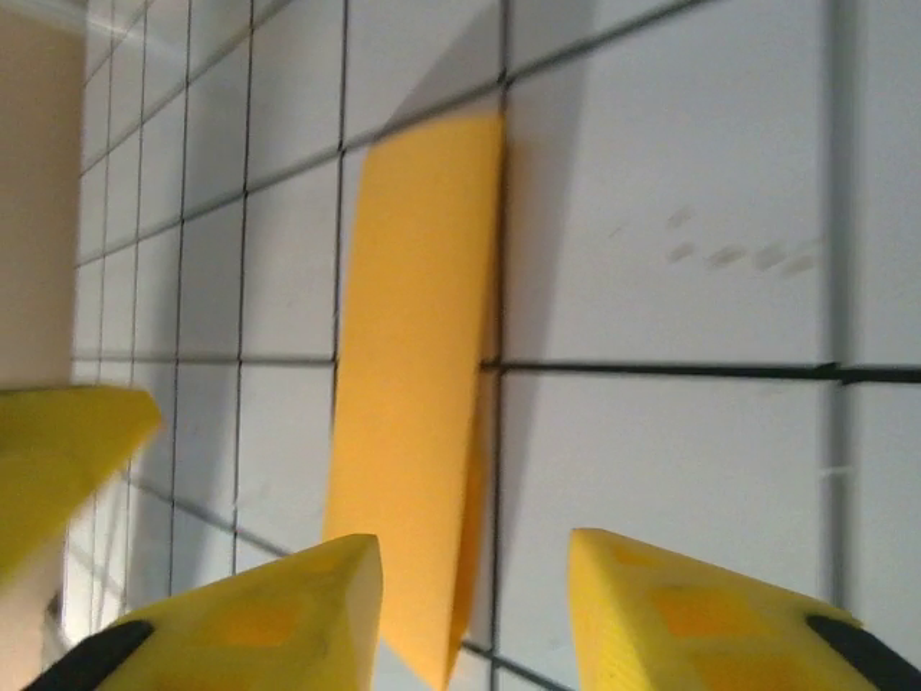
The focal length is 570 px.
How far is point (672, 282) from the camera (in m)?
0.156
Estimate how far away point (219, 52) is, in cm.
37.3
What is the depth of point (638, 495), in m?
0.161
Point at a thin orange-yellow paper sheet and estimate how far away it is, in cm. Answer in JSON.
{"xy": [405, 478], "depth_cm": 22.4}
